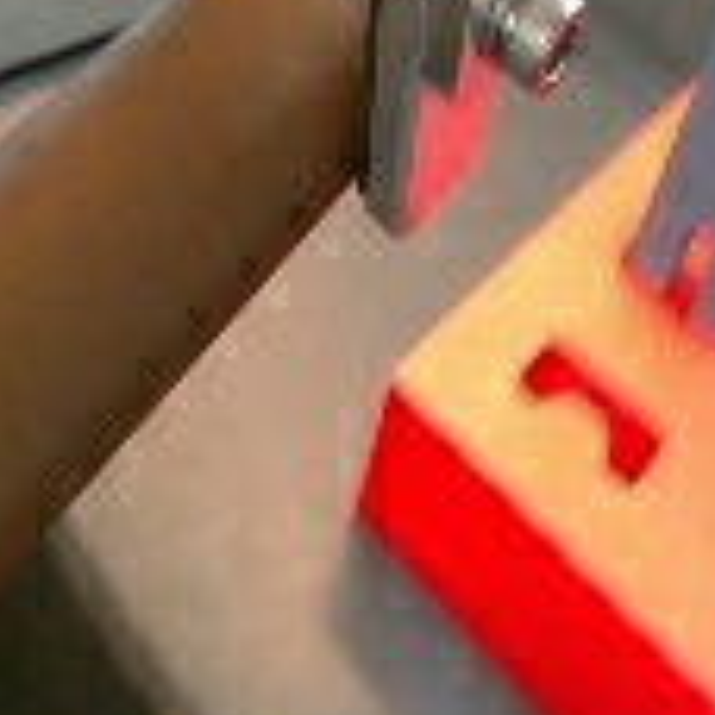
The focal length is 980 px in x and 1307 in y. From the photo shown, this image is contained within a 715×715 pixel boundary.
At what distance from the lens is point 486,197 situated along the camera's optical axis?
44.3 centimetres

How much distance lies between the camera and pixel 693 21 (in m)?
0.52

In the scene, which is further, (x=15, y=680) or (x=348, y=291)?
(x=348, y=291)

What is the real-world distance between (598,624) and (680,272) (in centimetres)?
11.8

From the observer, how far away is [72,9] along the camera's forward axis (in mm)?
424

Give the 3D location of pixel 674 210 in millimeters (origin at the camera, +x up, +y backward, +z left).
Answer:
(37, -334, -105)

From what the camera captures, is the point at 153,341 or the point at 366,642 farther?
the point at 366,642

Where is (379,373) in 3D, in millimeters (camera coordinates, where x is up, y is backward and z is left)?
(-4, -368, -8)

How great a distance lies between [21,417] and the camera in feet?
0.37

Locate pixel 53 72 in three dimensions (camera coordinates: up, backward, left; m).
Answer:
(0.095, -0.420, 0.136)

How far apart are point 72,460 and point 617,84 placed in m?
0.46

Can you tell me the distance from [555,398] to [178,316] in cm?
22.1

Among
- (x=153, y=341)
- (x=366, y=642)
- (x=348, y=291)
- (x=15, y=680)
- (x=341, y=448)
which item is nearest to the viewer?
(x=153, y=341)

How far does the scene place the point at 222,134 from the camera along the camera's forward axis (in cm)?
12.6

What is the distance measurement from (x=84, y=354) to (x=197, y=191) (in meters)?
0.02

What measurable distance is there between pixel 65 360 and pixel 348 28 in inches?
2.07

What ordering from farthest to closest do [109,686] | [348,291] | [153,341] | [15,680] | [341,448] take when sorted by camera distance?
[348,291] > [341,448] > [15,680] > [109,686] > [153,341]

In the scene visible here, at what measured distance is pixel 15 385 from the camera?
11.2cm

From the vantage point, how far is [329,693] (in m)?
0.29

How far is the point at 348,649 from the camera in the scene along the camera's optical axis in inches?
11.85

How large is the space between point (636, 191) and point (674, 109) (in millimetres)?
59

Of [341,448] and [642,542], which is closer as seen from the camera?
[642,542]

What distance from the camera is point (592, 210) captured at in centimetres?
36.8
